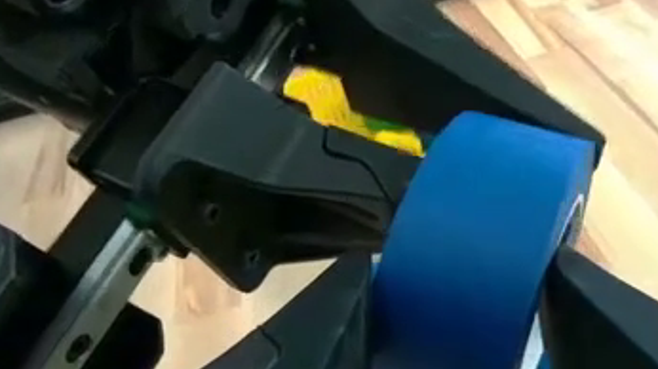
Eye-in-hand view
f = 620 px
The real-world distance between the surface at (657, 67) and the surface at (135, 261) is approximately 46.5 cm.
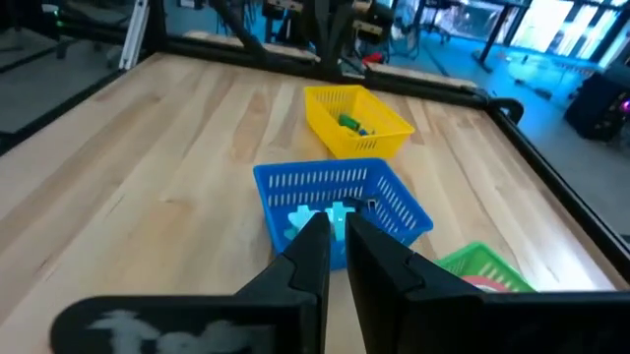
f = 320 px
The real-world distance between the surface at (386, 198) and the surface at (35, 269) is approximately 32.7 cm.
